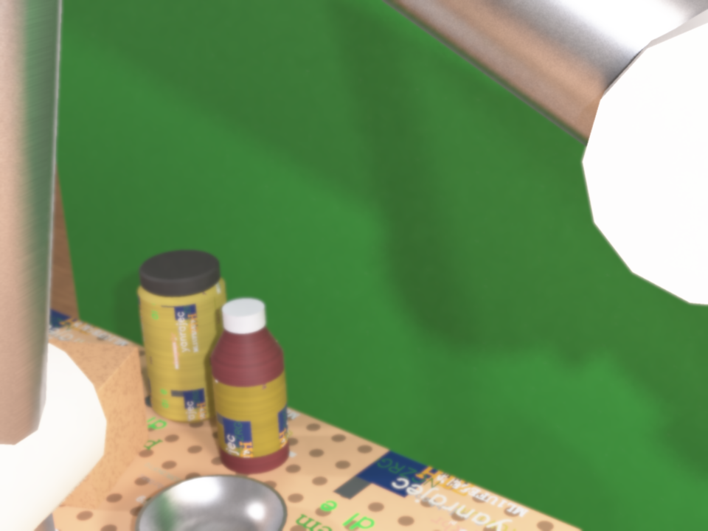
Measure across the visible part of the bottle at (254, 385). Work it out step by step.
True size ≈ 5.2 cm
Edge pixels: (213, 389), (285, 383)
Size in the image = √((285 − 213)² + (389 − 383)²) = 72 px
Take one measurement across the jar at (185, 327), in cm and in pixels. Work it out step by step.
True size ≈ 13.8 cm
Edge pixels: (177, 250), (196, 422)
Size in the image = √((196 − 177)² + (422 − 250)²) = 173 px
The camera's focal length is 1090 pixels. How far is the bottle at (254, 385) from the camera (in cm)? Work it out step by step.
Distance = focal length × true size ÷ size in the image = 1090 × 5.2 ÷ 72 = 78.7 cm
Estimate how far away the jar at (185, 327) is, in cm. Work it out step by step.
Distance = focal length × true size ÷ size in the image = 1090 × 13.8 ÷ 173 = 86.9 cm
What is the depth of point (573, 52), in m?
0.364
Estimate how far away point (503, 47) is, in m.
0.373
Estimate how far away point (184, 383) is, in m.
0.855
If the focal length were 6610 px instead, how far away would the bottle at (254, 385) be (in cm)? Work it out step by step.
Distance = focal length × true size ÷ size in the image = 6610 × 5.2 ÷ 72 = 477.4 cm
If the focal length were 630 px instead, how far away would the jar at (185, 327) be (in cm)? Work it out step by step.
Distance = focal length × true size ÷ size in the image = 630 × 13.8 ÷ 173 = 50.3 cm
